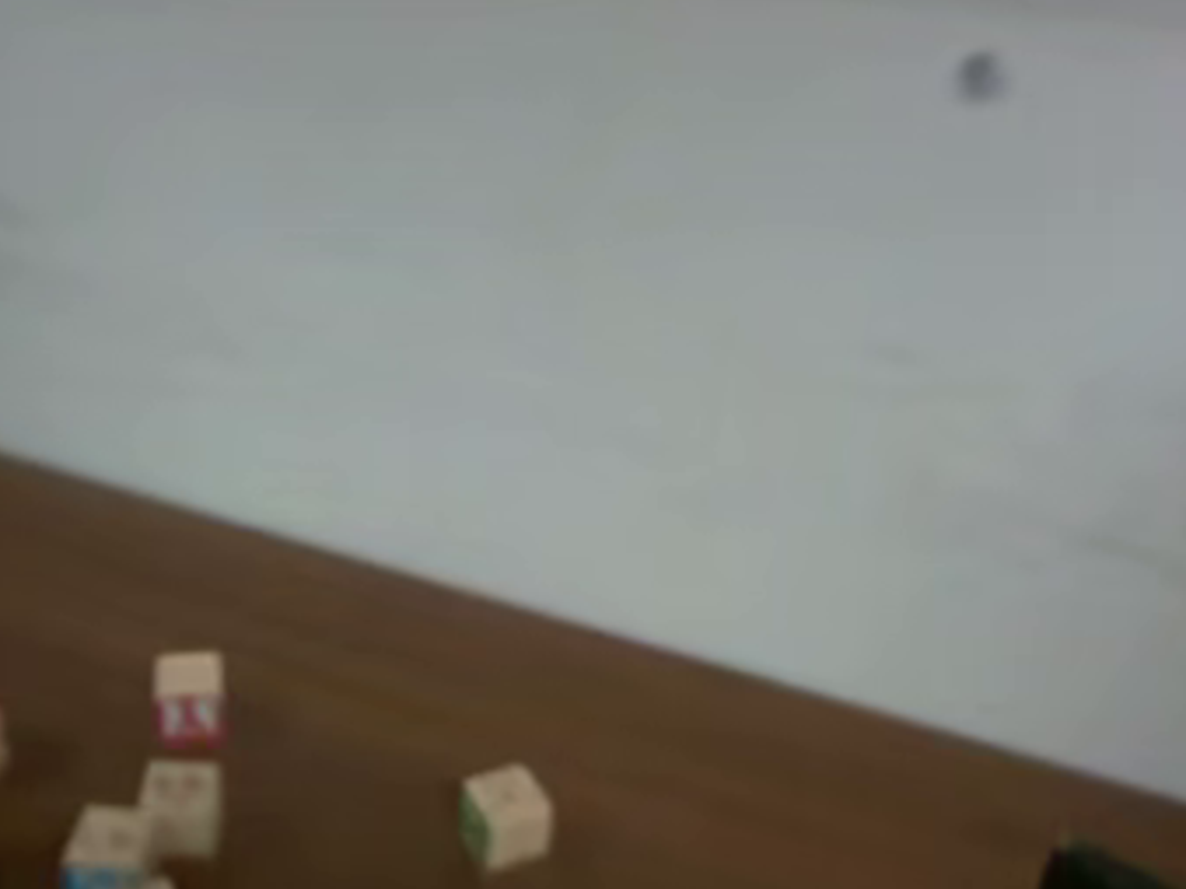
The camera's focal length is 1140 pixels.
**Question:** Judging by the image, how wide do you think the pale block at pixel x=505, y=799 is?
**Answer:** Looks like 4.1 centimetres.

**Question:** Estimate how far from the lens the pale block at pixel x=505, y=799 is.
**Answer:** Estimated at 50.6 centimetres.

